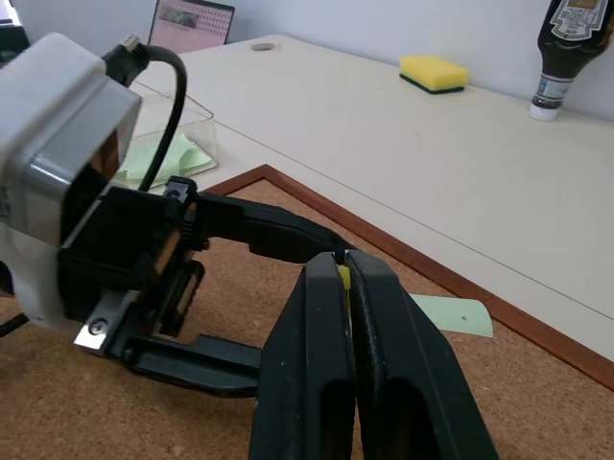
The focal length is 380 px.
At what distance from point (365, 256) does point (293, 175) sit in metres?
0.289

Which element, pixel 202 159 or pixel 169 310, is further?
pixel 202 159

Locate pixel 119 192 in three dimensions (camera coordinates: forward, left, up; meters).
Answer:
(0.148, 0.072, 0.015)

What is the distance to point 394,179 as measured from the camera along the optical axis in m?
0.371

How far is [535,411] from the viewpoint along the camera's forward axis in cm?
18.4

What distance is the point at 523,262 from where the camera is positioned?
11.12 inches

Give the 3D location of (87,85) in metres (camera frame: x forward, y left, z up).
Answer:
(0.104, 0.060, 0.041)

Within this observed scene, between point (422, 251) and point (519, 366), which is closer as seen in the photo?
point (519, 366)

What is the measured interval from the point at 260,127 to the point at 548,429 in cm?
40.0

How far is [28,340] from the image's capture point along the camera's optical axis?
0.699ft

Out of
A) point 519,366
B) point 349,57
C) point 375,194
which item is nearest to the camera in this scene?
point 519,366

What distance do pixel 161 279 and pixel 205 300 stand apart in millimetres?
90

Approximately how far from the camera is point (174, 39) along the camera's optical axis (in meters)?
1.005

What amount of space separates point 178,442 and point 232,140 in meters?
0.335

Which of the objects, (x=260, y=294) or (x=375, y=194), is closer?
(x=260, y=294)

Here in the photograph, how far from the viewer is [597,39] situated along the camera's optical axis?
16.70 inches

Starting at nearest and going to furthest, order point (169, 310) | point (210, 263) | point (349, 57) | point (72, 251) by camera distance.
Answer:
point (72, 251) → point (169, 310) → point (210, 263) → point (349, 57)

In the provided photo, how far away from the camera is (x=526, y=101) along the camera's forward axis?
0.553 m

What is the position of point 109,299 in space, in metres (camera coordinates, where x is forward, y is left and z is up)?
(0.135, 0.069, -0.025)

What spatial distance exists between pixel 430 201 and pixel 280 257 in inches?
8.56

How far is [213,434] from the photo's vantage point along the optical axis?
17.4 cm

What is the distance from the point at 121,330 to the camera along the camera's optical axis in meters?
0.133

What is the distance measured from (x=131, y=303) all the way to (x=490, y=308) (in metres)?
0.206
